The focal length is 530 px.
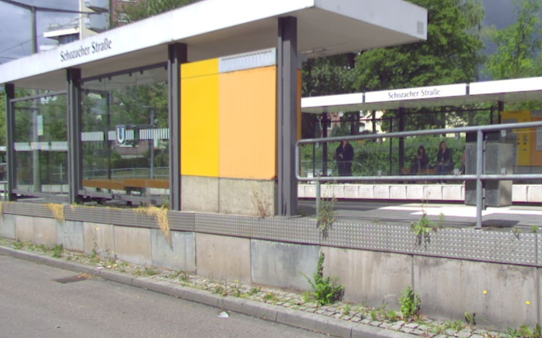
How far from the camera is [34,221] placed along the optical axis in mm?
12061

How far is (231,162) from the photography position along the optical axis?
699cm

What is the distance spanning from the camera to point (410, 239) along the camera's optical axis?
492cm

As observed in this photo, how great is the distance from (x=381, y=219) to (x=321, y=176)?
823 millimetres

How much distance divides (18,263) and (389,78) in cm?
3044

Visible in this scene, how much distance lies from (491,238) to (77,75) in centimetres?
867

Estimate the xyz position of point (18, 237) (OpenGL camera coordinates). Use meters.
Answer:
(-5.57, -1.50, -12.62)

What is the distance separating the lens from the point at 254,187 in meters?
6.68

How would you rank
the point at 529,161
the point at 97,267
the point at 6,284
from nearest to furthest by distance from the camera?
the point at 6,284
the point at 97,267
the point at 529,161

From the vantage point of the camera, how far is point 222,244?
23.3ft

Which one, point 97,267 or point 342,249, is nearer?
point 342,249

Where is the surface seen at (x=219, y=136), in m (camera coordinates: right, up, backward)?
(-0.67, 0.42, -7.19)

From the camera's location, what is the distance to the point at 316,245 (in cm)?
589

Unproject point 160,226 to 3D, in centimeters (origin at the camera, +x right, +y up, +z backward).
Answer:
(-161, -83, -806)

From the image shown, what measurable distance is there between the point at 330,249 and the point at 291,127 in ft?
4.90

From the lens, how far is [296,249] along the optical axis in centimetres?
604

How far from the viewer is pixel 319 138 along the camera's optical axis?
5.94 metres

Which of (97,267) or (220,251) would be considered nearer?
(220,251)

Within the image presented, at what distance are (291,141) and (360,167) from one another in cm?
2506

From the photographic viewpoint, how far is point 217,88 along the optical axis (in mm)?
7218

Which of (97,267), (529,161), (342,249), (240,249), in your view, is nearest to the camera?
(342,249)

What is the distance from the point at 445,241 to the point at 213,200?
3495 mm

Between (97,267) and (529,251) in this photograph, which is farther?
(97,267)
